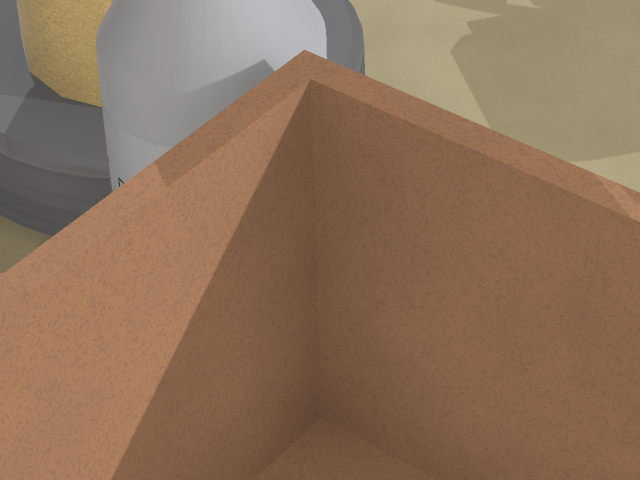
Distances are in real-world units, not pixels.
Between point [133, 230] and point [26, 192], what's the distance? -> approx 175 millimetres
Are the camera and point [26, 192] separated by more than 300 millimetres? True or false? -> True.
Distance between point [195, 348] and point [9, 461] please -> Just about 65 millimetres.
